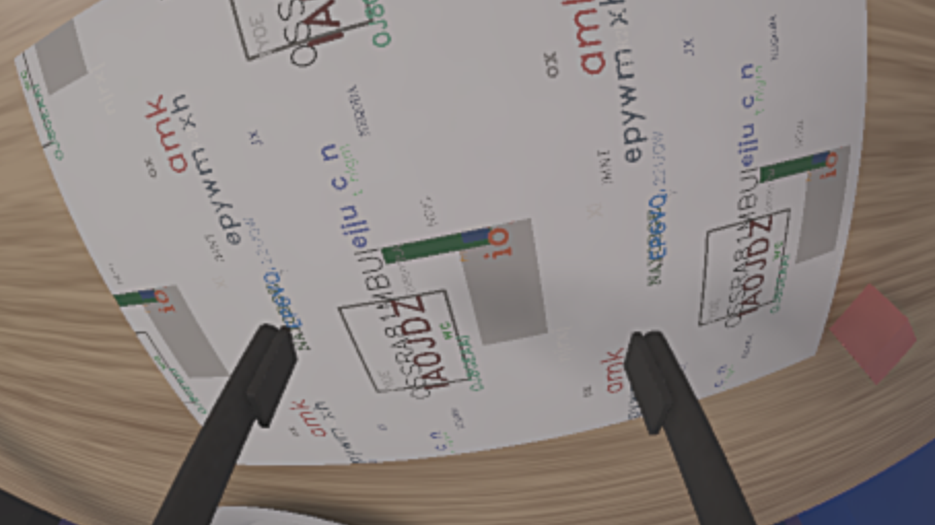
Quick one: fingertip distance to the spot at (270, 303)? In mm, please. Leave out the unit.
80
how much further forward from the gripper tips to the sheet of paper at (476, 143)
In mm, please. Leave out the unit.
42
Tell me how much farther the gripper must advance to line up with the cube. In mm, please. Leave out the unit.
31
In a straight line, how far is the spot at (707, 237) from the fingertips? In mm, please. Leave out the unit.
95
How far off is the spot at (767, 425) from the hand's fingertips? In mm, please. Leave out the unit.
211
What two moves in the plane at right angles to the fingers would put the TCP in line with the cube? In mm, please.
184 right, 38 down
